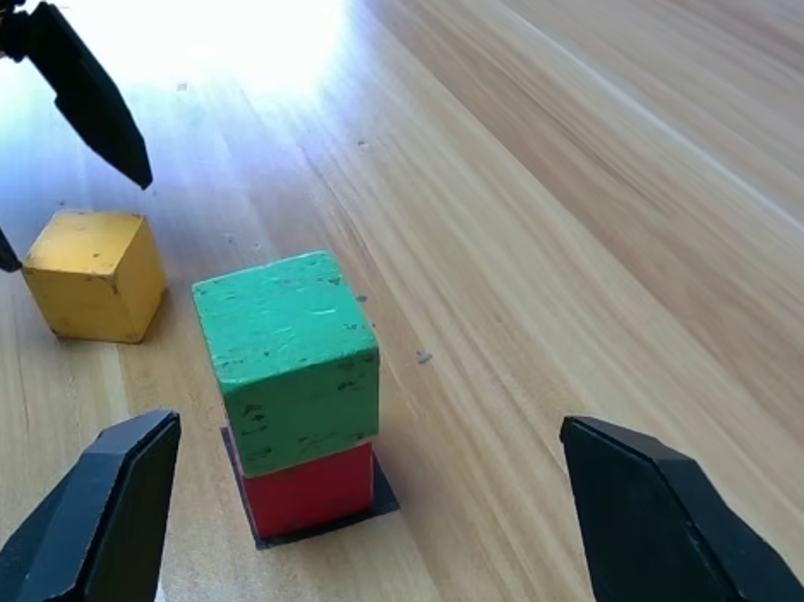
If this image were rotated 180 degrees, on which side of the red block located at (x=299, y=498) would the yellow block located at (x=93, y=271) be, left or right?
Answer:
right
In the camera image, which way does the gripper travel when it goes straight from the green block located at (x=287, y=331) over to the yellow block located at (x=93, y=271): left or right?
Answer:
left
